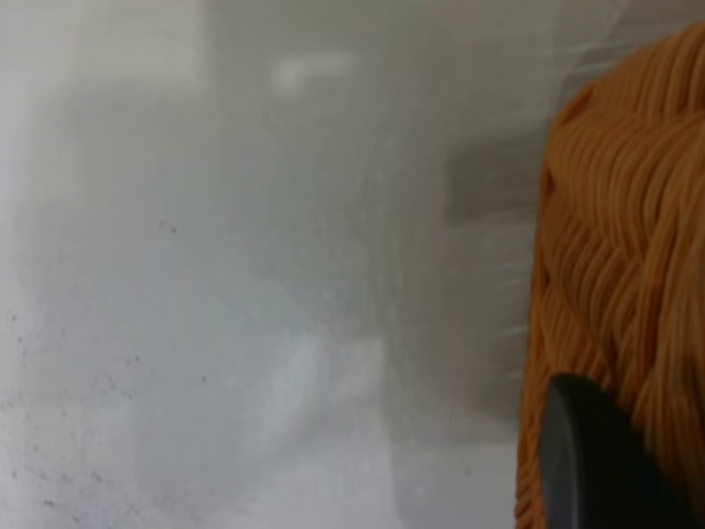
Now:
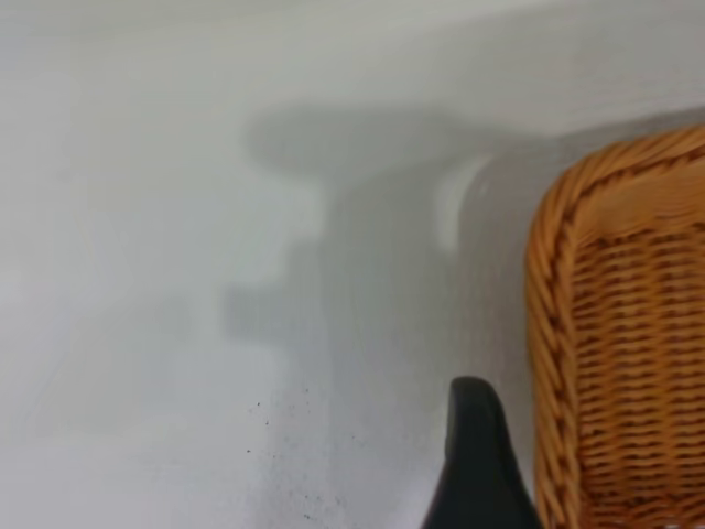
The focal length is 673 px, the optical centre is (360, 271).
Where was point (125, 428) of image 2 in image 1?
out of view
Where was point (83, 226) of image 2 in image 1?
out of view
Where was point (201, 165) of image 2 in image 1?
out of view
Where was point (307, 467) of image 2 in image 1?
[72, 405]
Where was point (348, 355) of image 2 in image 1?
[138, 213]
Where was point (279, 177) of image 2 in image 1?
out of view
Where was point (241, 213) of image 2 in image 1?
out of view
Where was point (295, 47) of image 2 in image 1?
out of view
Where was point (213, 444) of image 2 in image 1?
out of view
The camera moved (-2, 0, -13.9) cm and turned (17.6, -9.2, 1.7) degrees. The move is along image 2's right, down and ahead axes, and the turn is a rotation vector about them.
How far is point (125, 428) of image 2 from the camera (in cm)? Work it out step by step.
In image 1: out of view, so can't triangulate
Depth by eye ≈ 29.7 cm
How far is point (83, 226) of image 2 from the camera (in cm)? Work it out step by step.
In image 1: out of view, so can't triangulate
Depth by eye ≈ 29.3 cm
